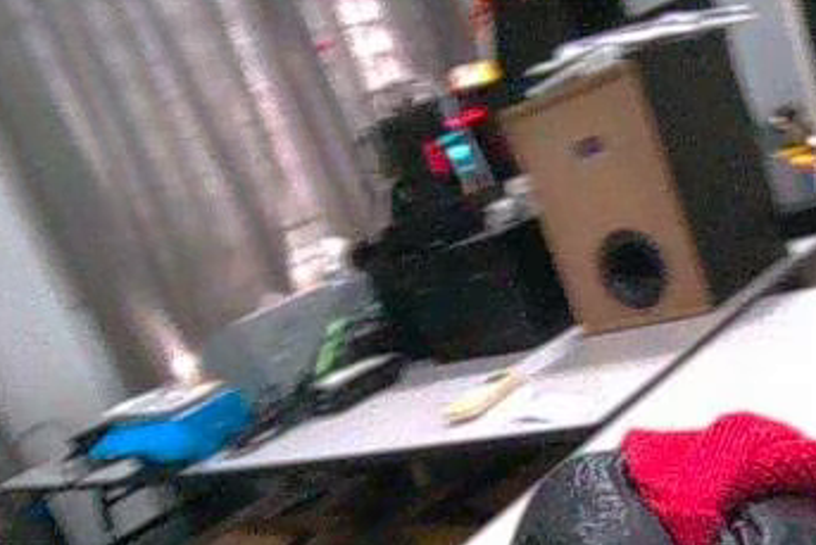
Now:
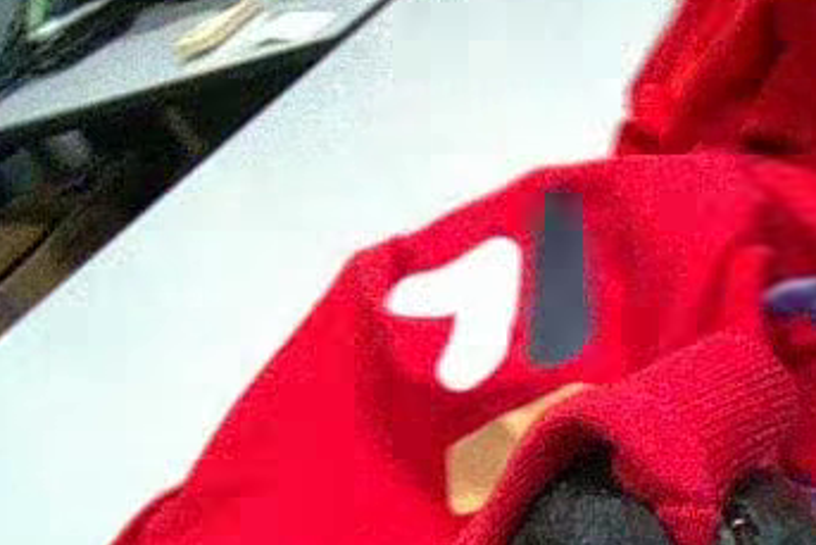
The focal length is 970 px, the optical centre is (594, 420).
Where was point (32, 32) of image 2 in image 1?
[318, 380]
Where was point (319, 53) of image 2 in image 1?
[576, 438]
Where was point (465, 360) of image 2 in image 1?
out of view
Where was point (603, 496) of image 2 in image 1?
on the gripper
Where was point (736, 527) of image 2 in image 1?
on the gripper
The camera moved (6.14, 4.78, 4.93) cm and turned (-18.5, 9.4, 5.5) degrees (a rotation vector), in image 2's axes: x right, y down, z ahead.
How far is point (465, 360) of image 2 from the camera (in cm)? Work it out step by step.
Match in image 1: out of view, so can't triangulate
Estimated depth: about 29.2 cm
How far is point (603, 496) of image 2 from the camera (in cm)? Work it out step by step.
Match in image 1: it moves with the camera, so can't triangulate
Estimated depth: about 7.6 cm
